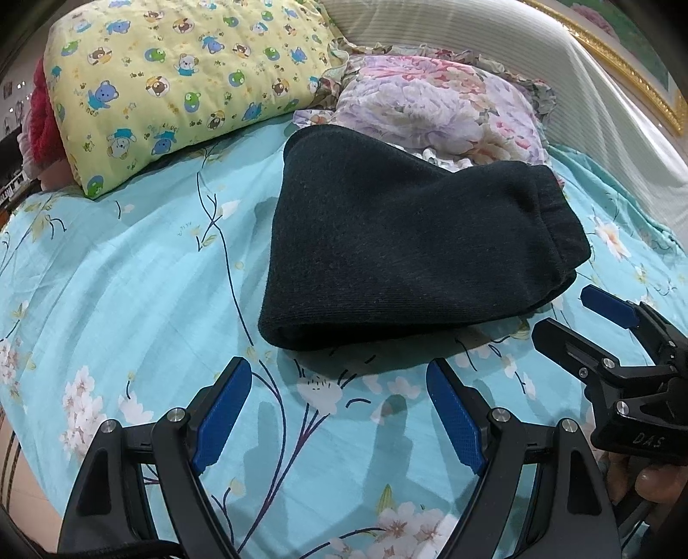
- the surface at (367, 132) depth from viewpoint: 339 mm
- the surface at (313, 183) depth from viewpoint: 138 mm
- the surface at (550, 345) depth from viewpoint: 104 mm
- the surface at (305, 314) depth from viewpoint: 109 mm
- the surface at (393, 404) depth from viewpoint: 133 mm
- the surface at (528, 400) depth from viewpoint: 132 mm
- distance from the surface at (367, 132) to the surface at (550, 345): 358 mm
- line length the surface at (313, 183) to the surface at (222, 176): 186 mm
